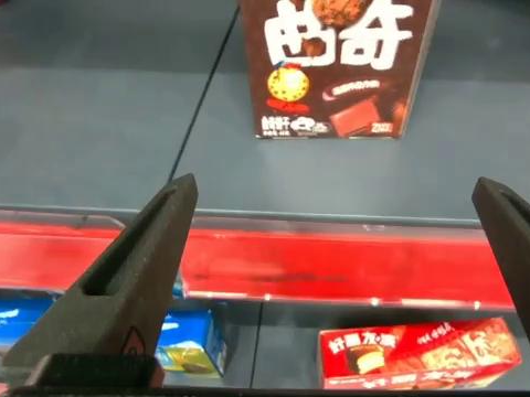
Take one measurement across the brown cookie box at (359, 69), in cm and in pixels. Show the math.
Physical size ≈ 8.9 cm
Edge pixels: (248, 69), (421, 69)
Size in the image = 421 − 248 = 173 px
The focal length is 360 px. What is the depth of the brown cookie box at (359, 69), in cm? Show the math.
Distance from the camera = focal length × physical size ÷ size in the image = 360 × 8.9 ÷ 173 = 18.5 cm
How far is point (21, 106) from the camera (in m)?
0.24
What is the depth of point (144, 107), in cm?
24.3
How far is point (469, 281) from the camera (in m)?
0.19
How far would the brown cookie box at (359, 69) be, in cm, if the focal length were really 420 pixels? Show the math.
Distance from the camera = focal length × physical size ÷ size in the image = 420 × 8.9 ÷ 173 = 21.6 cm
